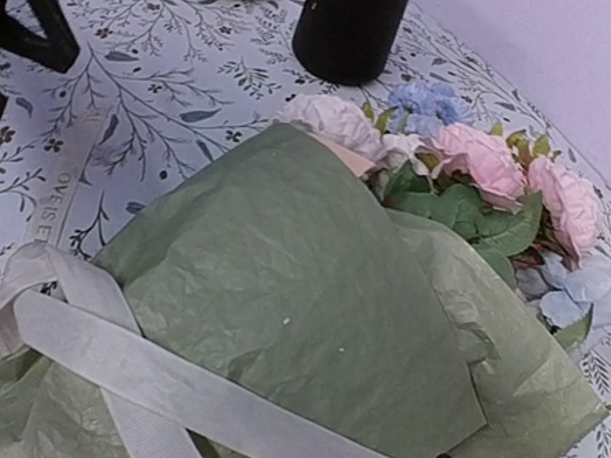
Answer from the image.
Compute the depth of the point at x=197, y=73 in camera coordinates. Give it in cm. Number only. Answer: 39.7
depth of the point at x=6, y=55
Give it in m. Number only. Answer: 0.357
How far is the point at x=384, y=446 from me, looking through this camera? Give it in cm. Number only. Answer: 17.5
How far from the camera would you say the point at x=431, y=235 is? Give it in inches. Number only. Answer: 8.2
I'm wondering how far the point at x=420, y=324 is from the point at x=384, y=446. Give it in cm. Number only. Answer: 5.4
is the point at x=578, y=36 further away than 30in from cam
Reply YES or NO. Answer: NO
